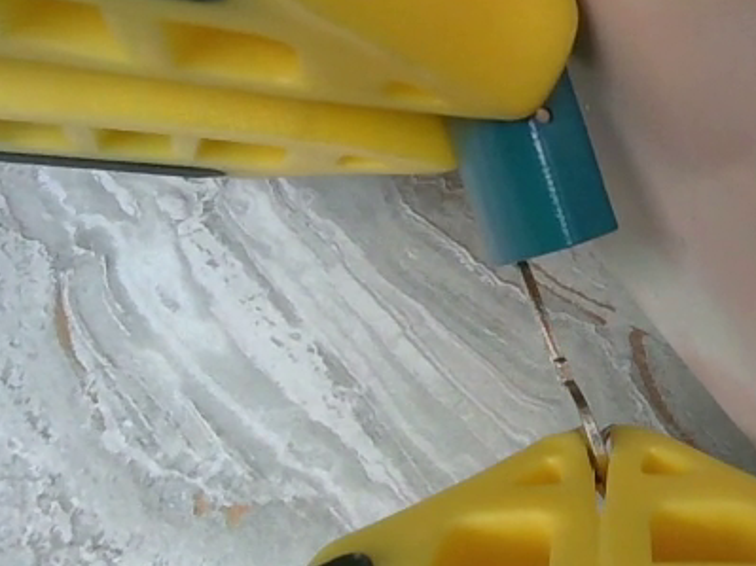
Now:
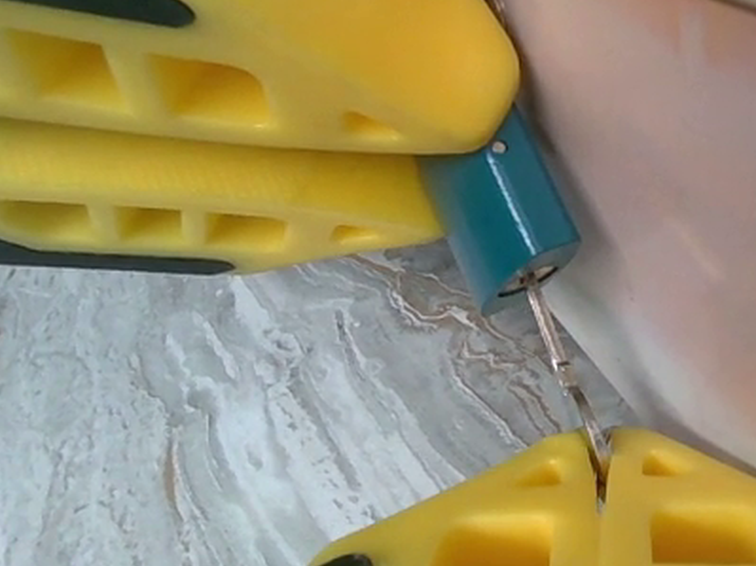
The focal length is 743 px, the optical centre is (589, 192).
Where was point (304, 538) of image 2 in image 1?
[240, 380]
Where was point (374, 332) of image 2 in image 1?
hidden
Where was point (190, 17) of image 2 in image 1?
moved
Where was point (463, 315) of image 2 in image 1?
hidden
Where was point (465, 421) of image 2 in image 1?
[418, 249]
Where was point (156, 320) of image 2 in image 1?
hidden
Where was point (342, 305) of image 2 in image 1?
hidden
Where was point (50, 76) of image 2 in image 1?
moved
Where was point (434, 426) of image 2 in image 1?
[383, 256]
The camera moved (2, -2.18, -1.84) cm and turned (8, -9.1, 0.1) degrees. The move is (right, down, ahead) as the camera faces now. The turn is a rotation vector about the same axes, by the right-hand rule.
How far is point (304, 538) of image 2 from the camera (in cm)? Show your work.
Match in image 1: (240, 380)
Lens distortion: small
Without the rotation = (240, 380) rotated by (-8, 9.1, -0.1) degrees = (364, 481)
Disparity in x = 364 − 304 = 60 px
Pixels from centre = 364 − 589 = -225 px
Depth = (focal length × move right − pixels from centre × move ahead) / disparity = (743 × 2 − (-225) × (-1.84)) / 60 = (1486 − 414) / 60 = 1072 / 60 = 17.9 cm
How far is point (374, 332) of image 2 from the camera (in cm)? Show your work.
Match in image 1: hidden, so can't triangulate
Depth by eye ≈ 21.4 cm
